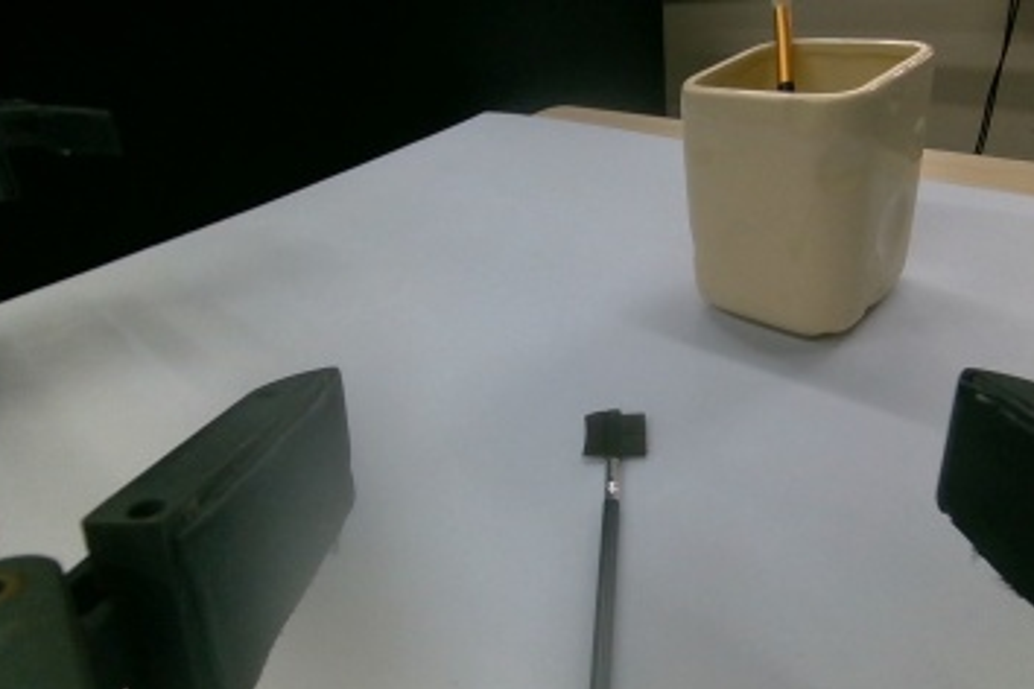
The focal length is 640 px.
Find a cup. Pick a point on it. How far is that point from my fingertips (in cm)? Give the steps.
Where the fingertips would meet: pixel (635, 384), depth: about 11.2 cm
Cup: pixel (804, 156), depth: about 23.7 cm
Ahead = object depth - fingertip depth = 23.7 - 11.2 = 12.5 cm
Right of the fingertips: about 7.3 cm
Down from the fingertips: about -7.8 cm
Distance = sqrt(ahead^2 + right^2 + down^2) = sqrt(12.5^2 + 7.3^2 + (-7.8)^2) = 16.4 cm
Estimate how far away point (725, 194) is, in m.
0.27
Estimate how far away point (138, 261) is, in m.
0.51
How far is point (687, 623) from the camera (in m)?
0.19
